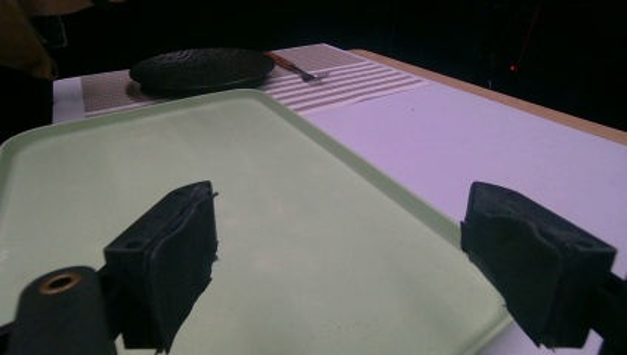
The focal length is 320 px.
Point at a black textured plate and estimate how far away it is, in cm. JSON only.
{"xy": [201, 70], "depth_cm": 50.4}
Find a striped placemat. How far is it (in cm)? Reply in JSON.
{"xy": [363, 79], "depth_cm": 51.1}
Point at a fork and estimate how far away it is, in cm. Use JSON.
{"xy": [312, 79], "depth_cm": 50.6}
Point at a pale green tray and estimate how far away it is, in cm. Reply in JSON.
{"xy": [346, 277], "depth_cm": 18.9}
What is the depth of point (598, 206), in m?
0.250
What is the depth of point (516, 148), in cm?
32.6
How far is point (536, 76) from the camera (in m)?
1.459
